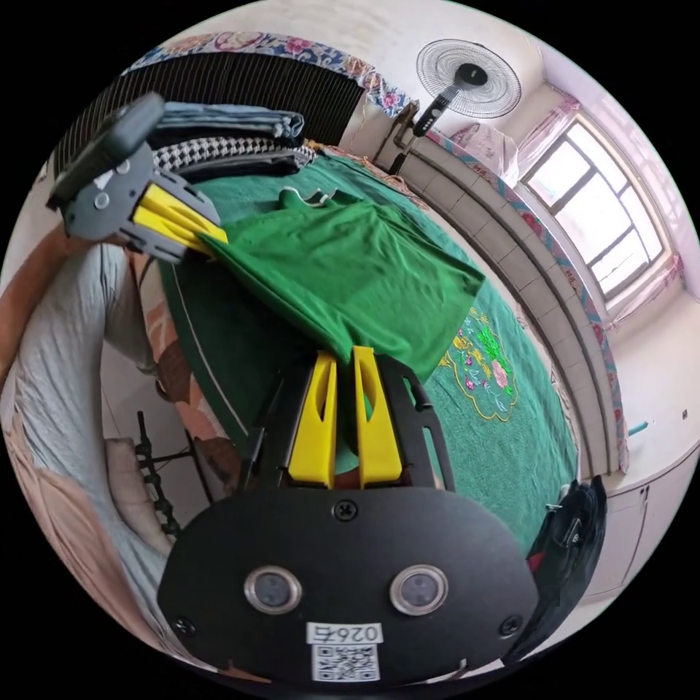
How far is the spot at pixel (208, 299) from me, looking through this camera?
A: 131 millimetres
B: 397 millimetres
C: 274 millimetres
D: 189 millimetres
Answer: C
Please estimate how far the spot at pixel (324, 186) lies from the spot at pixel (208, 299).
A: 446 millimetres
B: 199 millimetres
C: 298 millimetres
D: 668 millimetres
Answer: D
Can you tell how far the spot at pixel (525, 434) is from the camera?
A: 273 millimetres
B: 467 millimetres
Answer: B
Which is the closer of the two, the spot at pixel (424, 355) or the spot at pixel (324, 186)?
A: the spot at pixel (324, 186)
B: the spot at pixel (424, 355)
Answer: B
